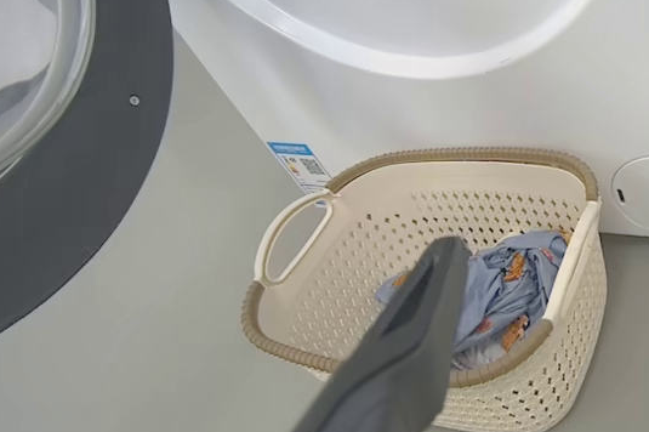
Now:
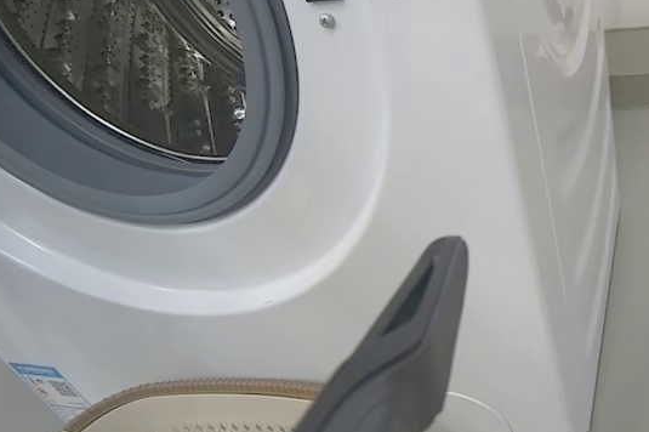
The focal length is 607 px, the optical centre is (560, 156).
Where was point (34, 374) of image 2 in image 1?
[288, 153]
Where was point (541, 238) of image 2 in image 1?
out of view
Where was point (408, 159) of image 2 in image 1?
out of view
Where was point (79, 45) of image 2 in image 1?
out of view
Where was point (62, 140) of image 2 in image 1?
out of view
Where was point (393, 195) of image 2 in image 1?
out of view
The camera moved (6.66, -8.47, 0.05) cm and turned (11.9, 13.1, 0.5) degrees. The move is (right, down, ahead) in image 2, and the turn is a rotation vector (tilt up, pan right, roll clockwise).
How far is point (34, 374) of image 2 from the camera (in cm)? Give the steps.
Same point in image 1: (288, 153)
Lens distortion: too large to triangulate
Depth: about 58.8 cm
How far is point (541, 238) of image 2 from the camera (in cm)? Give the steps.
Same point in image 1: out of view, so can't triangulate
Depth: about 39.9 cm
